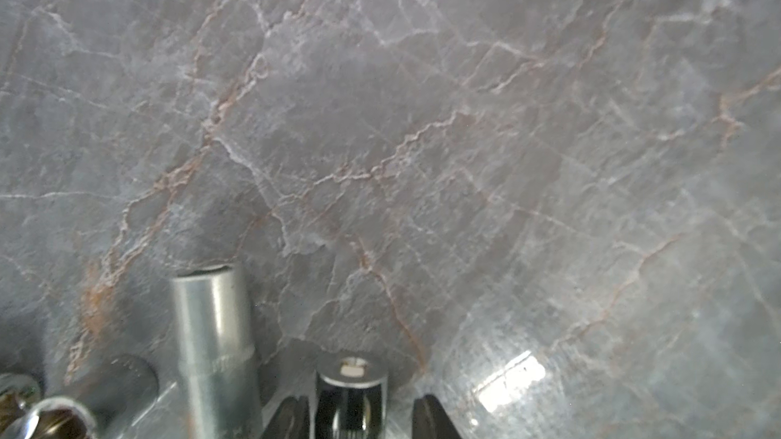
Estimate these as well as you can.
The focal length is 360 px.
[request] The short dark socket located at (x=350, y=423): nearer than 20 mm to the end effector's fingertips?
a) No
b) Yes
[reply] b)
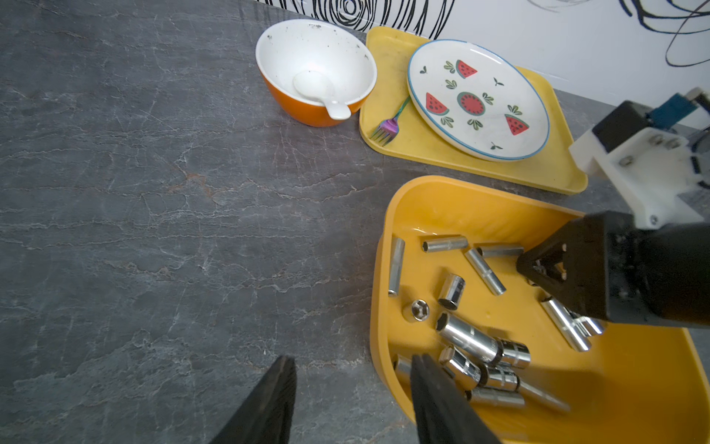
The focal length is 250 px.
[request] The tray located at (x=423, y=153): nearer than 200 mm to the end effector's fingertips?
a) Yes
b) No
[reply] b)
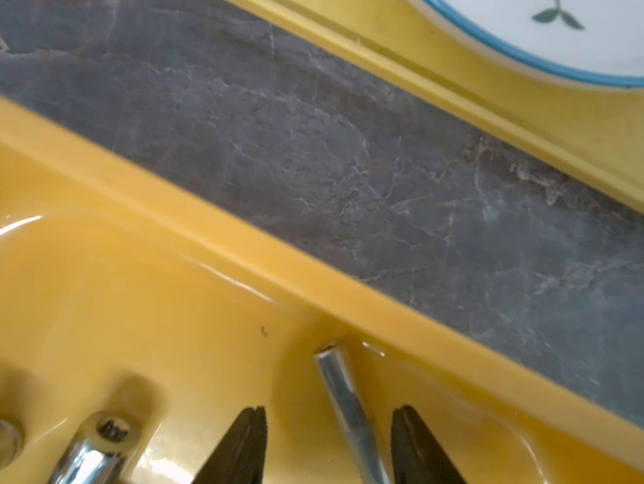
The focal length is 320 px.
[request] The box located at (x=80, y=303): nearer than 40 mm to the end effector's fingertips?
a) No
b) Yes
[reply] a)
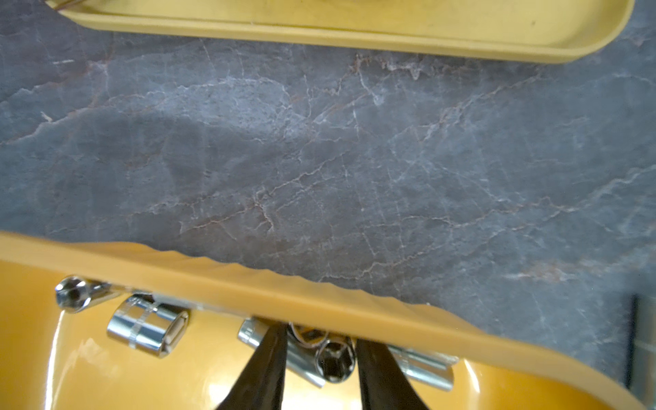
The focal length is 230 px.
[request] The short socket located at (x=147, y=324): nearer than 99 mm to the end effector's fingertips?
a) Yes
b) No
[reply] a)
